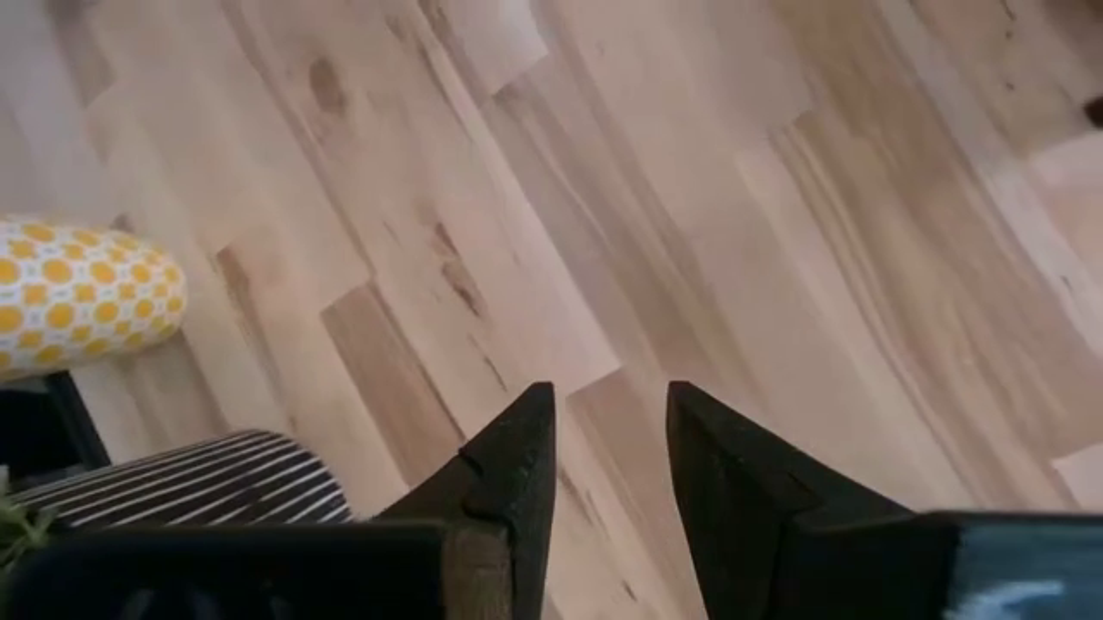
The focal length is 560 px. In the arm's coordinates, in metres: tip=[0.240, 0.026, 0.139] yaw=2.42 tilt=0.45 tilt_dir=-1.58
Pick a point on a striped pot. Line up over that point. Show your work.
Striped pot: pixel (190, 483)
Where the gripper would land: (687, 345)
Offset right in the picture: about -0.203 m
Offset up in the picture: about -0.060 m
Picture right, in the arm's axes = (cos(yaw), sin(yaw)) = (cos(2.42), sin(2.42)) = (-0.751, 0.661)
Picture up, in the arm's axes = (-sin(yaw), cos(yaw)) = (-0.661, -0.751)
Move = offset right * picture right + offset up * picture up = -0.203 * (-0.751, 0.661) + (-0.060) * (-0.661, -0.751) = (0.192, -0.089) m
New position = tip + move = (0.240, 0.026) + (0.192, -0.089) = (0.432, -0.063) m
Length of the move = sqrt(0.192^2 + (-0.089)^2) = 0.212 m
Already lined up (within 0.02 m)? 0.212 >= 0.02, so no
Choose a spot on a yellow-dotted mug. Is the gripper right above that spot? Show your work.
Yellow-dotted mug: pixel (78, 295)
Where the gripper would land: (687, 345)
Offset right in the picture: about -0.269 m
Offset up in the picture: about 0.021 m
Picture right, in the arm's axes = (cos(yaw), sin(yaw)) = (cos(2.42), sin(2.42)) = (-0.751, 0.661)
Picture up, in the arm's axes = (-sin(yaw), cos(yaw)) = (-0.661, -0.751)
Move = offset right * picture right + offset up * picture up = -0.269 * (-0.751, 0.661) + 0.021 * (-0.661, -0.751) = (0.188, -0.194) m
New position = tip + move = (0.240, 0.026) + (0.188, -0.194) = (0.428, -0.168) m
Length of the move = sqrt(0.188^2 + (-0.194)^2) = 0.270 m
Lined up (within 0.02 m)? 0.270 >= 0.02, so no
